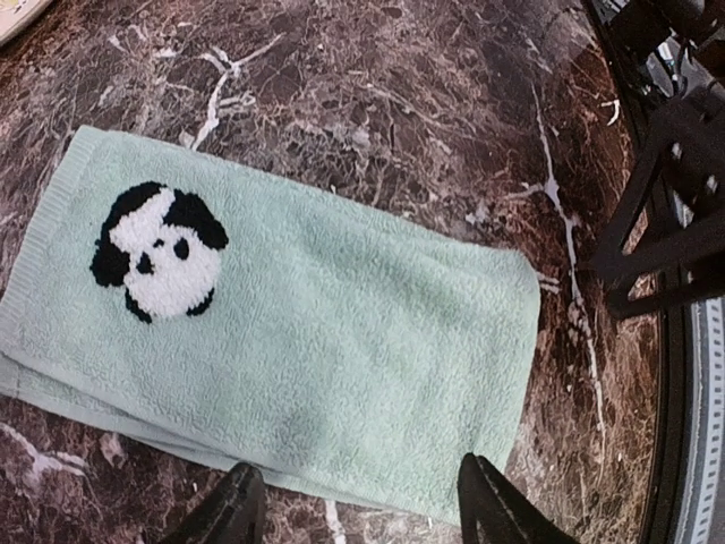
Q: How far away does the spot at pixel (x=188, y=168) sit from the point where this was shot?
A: Close to 15.9cm.
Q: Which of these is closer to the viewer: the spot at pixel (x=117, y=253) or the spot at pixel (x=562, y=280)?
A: That's the spot at pixel (x=117, y=253).
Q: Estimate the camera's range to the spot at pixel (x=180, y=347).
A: It's roughly 14.3cm from the lens.
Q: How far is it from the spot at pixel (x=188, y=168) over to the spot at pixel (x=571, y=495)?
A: It comes to 27.0cm.
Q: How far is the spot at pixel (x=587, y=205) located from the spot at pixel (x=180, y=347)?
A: Best guess: 26.6cm.
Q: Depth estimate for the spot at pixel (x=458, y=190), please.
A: I'd estimate 21.4cm.
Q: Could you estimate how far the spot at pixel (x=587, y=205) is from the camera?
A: 24.0cm from the camera.
